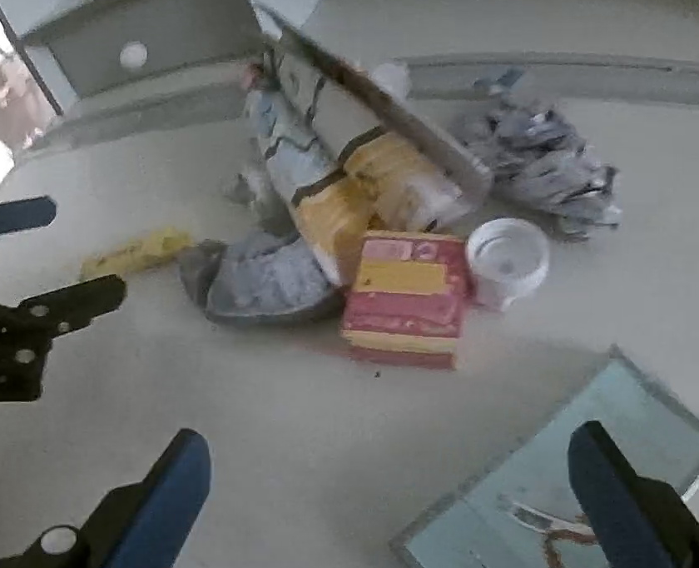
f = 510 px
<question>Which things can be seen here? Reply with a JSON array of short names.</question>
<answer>["red and yellow box", "white cup-like container", "white and orange packages", "crumpled silvery material", "grey soft item", "yellow wrapper", "light blue flat item", "gripper fingers", "pale surface"]</answer>
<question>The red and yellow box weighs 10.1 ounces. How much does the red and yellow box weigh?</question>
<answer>The red and yellow box weighs 10.1 ounces.</answer>
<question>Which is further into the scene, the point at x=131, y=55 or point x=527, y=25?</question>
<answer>the point at x=131, y=55</answer>
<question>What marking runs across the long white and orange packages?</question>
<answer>Dark stripes</answer>
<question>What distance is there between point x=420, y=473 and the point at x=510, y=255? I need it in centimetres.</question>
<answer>8.8 cm</answer>
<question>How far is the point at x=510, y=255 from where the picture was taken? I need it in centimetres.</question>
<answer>18.8 cm</answer>
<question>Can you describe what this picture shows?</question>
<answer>A robot gripper's fingers frame a pale surface holding a pile of packages, a red and yellow box, a white cup-like container, crumpled silvery material and a light blue flat item.</answer>
